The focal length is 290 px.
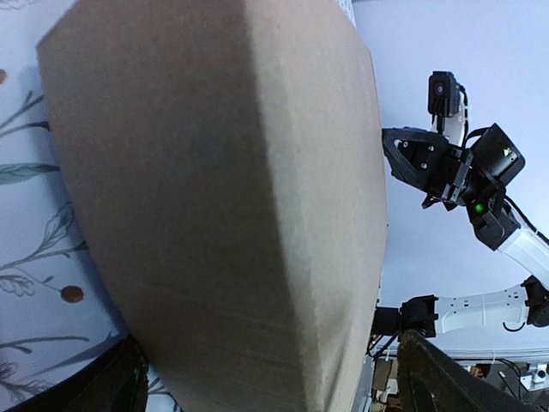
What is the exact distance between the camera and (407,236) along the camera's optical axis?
0.71m

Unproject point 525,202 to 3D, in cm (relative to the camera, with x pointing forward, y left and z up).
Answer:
(53.5, -62.7, -0.2)

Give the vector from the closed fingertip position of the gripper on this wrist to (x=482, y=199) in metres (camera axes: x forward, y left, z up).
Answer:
(0.231, -0.284, 0.055)

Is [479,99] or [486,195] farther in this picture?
[479,99]

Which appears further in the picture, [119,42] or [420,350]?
[420,350]

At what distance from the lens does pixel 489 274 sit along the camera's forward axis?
0.62 meters

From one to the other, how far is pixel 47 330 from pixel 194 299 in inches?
2.03

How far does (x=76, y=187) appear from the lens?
0.215ft

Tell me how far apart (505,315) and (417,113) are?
496mm

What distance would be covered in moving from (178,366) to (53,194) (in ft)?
0.22

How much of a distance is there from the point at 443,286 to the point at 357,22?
0.75 metres

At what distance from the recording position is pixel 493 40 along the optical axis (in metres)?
0.51

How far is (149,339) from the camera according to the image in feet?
0.27

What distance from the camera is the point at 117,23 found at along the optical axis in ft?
0.14

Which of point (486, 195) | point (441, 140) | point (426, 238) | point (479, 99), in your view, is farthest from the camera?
point (426, 238)

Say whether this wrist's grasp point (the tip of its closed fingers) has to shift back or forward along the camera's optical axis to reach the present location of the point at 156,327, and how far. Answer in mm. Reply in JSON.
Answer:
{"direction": "back", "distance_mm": 17}

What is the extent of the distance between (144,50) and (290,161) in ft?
0.11

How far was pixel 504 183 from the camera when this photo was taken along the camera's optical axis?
0.30 meters

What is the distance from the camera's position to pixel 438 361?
0.07m

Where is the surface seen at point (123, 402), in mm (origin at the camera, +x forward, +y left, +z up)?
(74, 50, -68)

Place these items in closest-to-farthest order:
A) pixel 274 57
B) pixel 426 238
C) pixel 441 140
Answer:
pixel 274 57
pixel 441 140
pixel 426 238

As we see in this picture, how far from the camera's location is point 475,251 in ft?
2.08

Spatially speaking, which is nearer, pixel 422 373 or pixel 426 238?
pixel 422 373

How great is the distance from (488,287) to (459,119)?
24.03 inches

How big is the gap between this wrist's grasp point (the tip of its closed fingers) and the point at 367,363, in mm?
703

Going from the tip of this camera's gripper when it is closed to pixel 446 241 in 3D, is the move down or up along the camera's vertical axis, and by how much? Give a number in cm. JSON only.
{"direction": "down", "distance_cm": 5.2}

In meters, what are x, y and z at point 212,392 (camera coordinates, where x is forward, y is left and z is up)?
(0.080, 0.019, -0.063)
